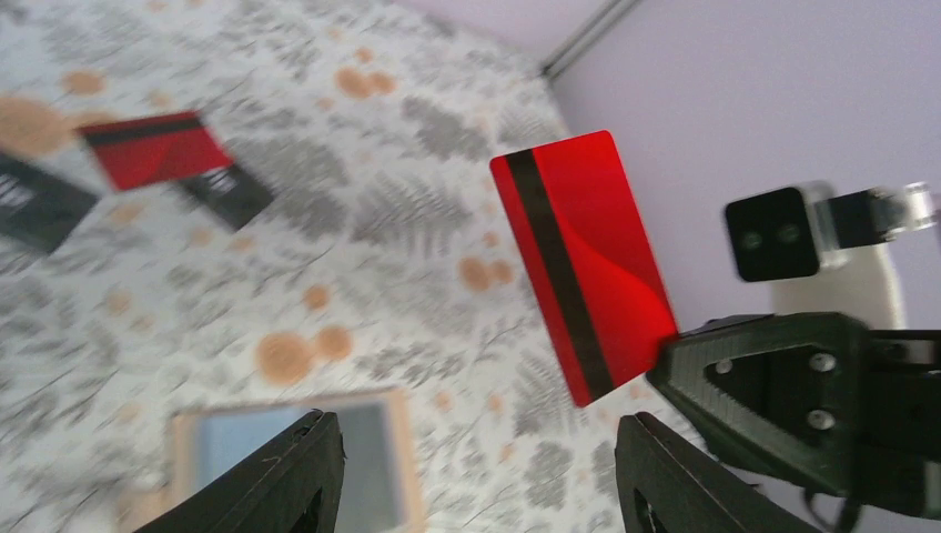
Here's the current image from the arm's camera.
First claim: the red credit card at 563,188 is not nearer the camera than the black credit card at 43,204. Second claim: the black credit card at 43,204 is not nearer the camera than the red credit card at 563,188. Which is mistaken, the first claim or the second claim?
the first claim

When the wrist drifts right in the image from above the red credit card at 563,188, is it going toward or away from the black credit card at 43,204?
away from

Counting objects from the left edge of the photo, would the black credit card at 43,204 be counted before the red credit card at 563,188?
yes

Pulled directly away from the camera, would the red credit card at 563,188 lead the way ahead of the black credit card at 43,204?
no

